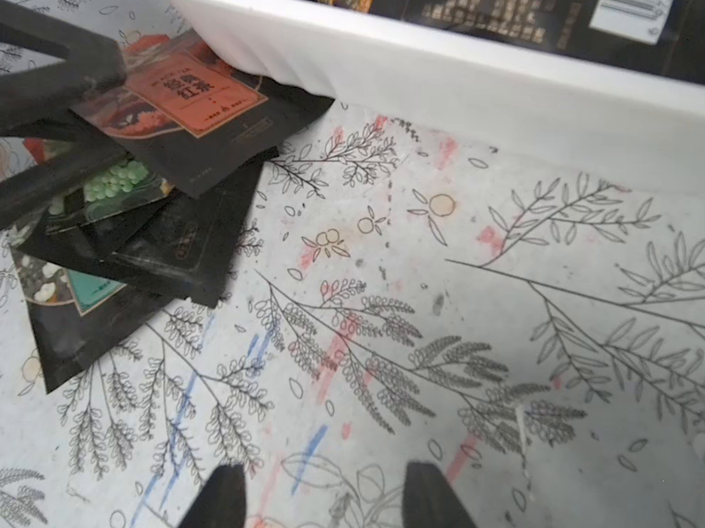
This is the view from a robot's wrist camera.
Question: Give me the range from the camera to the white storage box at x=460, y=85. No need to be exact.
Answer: 5 in.

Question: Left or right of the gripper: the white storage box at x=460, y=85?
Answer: Right.

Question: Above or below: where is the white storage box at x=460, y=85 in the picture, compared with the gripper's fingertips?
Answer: Above.

